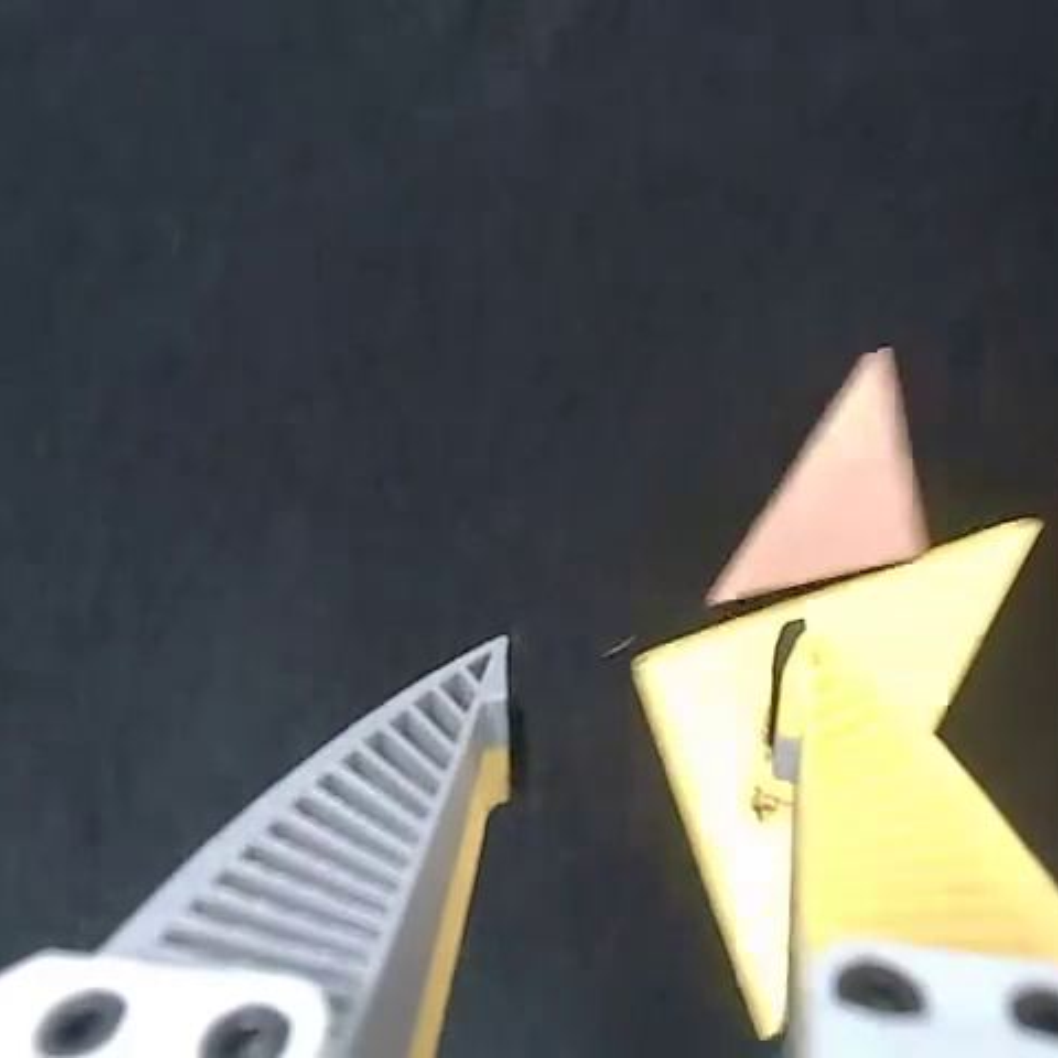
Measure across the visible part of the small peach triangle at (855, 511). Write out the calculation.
Actual size ≈ 2.6 cm
Opposite edges: (790, 469), (920, 553)
Size in pixels = √((920 − 790)² + (553 − 469)²) = 155 px
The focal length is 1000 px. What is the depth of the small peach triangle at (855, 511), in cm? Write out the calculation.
Distance from the camera = focal length × actual size ÷ size in pixels = 1000 × 2.6 ÷ 155 = 16.8 cm
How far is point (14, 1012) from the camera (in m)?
0.07
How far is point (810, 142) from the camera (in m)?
0.16
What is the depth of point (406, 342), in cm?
16.7
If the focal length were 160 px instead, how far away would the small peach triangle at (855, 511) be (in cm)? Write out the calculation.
Distance from the camera = focal length × actual size ÷ size in pixels = 160 × 2.6 ÷ 155 = 2.7 cm
